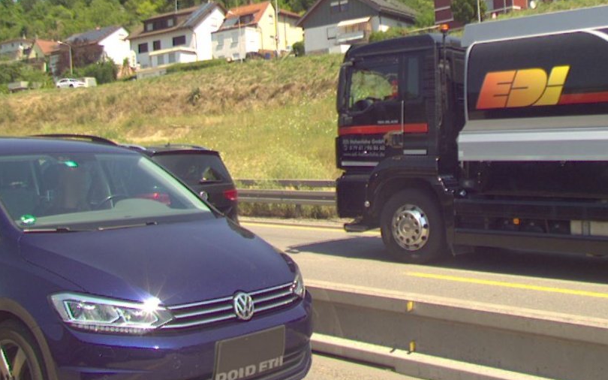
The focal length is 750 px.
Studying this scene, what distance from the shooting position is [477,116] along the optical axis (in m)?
9.31

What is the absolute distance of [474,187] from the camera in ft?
31.8

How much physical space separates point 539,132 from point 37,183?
218 inches

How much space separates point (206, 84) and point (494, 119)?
61610 mm

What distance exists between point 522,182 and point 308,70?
53.6 m

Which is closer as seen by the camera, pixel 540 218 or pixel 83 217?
pixel 83 217

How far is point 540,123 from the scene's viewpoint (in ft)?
28.6

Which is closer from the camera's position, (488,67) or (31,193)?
(31,193)

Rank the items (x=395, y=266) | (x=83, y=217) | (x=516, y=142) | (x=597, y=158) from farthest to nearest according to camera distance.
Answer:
(x=395, y=266), (x=516, y=142), (x=597, y=158), (x=83, y=217)

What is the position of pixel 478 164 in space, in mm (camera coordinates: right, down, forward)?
(2186, -319, 9343)

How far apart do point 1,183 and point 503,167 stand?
6209 millimetres

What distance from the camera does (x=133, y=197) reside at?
566cm

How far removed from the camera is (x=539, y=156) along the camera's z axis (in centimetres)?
865

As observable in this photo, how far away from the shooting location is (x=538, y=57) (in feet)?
28.3

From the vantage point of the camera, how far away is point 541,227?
8817 mm

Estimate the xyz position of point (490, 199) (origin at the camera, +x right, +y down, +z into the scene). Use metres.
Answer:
(2.38, 0.11, 9.53)

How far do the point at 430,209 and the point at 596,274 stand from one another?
2.18 m

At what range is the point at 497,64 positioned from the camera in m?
9.23

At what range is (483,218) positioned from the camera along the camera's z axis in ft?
30.6

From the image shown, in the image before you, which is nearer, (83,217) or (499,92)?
(83,217)

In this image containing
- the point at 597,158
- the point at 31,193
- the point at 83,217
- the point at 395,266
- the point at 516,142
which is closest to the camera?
the point at 83,217

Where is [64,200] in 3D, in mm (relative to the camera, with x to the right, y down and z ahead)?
(-1780, 69, 5623)

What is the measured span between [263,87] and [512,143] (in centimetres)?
5470
